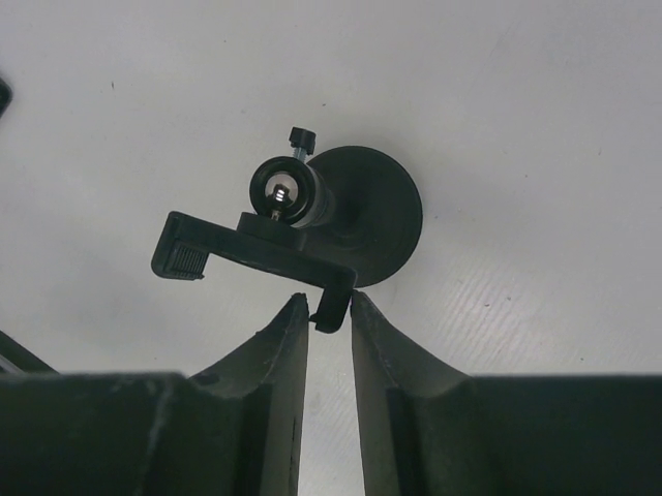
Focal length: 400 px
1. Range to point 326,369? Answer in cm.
33.5 cm
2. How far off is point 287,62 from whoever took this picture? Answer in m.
0.338 m
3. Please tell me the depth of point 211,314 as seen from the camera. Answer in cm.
35.6 cm
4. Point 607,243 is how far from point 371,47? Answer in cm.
23.4 cm
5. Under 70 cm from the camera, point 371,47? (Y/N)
Y
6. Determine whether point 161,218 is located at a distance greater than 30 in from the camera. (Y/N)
N
